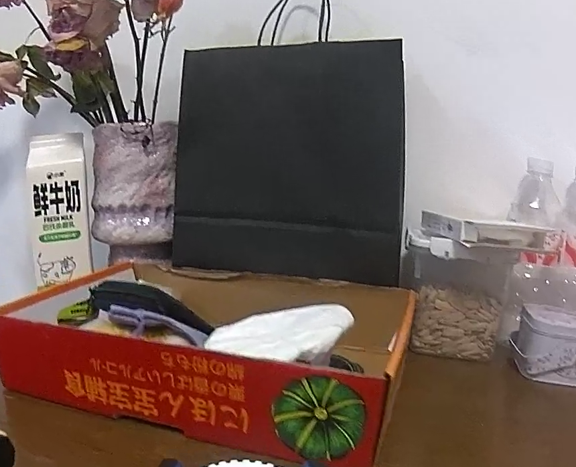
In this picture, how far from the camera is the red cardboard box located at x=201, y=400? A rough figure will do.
~12 in.
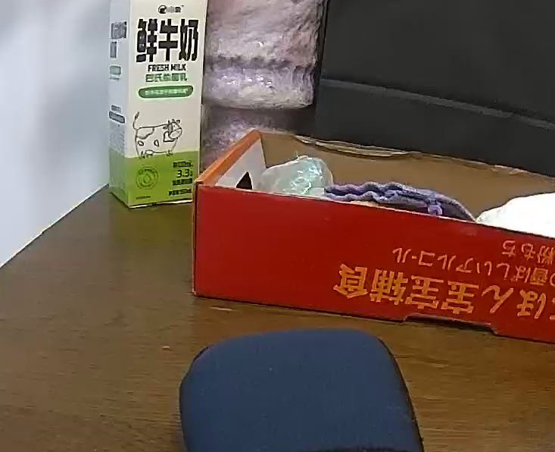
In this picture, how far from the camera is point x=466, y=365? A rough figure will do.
~12 in.
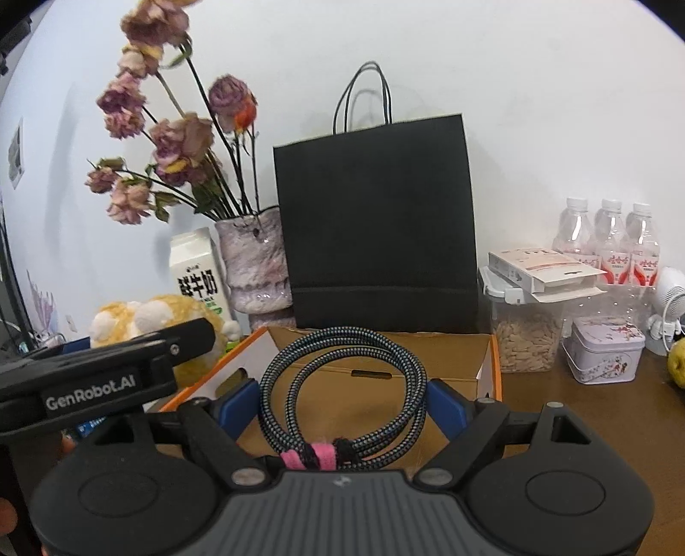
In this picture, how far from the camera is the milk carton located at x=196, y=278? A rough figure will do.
~18 in.
